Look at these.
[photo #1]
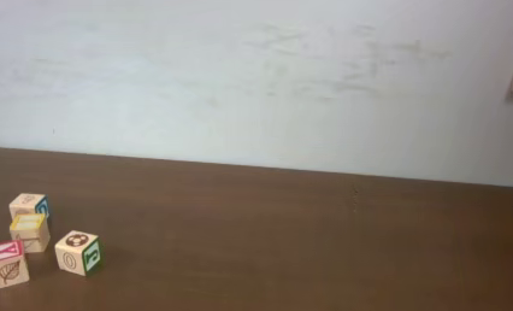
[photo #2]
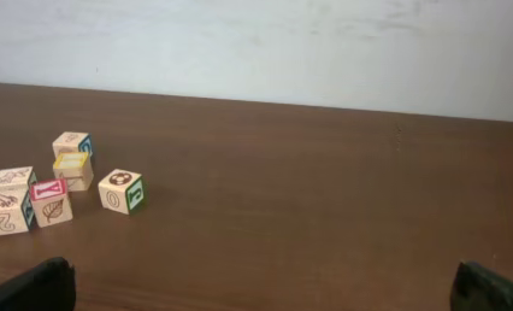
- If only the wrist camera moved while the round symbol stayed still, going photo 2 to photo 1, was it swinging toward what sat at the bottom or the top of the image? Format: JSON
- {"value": "the top"}
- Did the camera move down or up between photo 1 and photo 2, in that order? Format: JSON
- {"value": "down"}
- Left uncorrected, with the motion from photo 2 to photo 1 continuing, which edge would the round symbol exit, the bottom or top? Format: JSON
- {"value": "bottom"}
